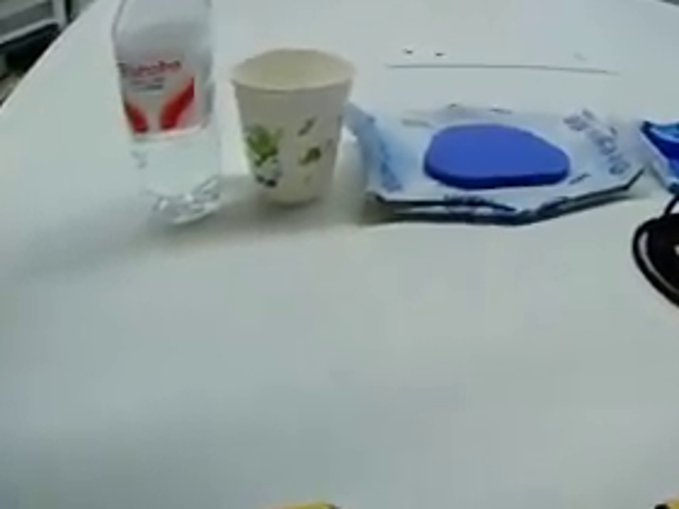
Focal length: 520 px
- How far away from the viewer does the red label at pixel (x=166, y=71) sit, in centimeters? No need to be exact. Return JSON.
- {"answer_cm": 24}
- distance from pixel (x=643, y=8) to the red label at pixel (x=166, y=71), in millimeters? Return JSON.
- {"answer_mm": 1116}
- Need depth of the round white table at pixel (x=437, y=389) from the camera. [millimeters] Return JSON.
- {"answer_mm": 216}
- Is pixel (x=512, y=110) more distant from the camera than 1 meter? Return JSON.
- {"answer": false}
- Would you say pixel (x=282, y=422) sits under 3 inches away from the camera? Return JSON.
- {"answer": false}
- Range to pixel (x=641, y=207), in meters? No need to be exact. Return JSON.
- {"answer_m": 0.32}
